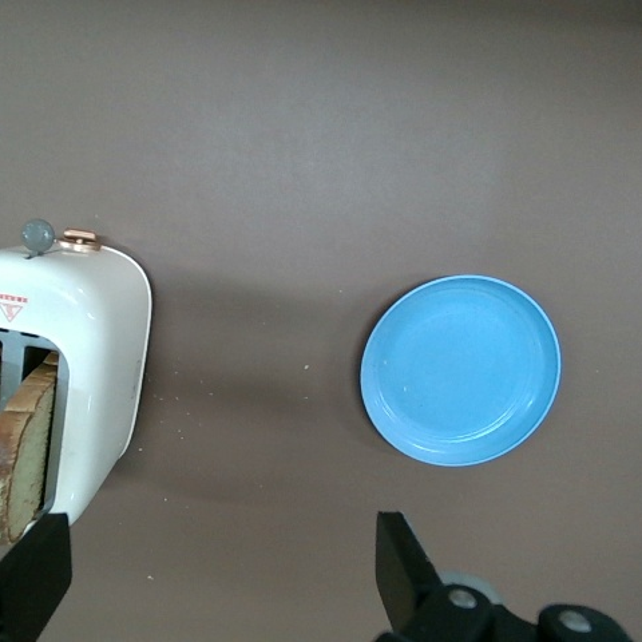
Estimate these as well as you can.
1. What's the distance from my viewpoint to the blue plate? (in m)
~0.529 m
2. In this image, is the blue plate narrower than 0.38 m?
yes
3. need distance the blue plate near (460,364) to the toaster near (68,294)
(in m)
~0.384 m
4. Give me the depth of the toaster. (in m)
~0.360 m
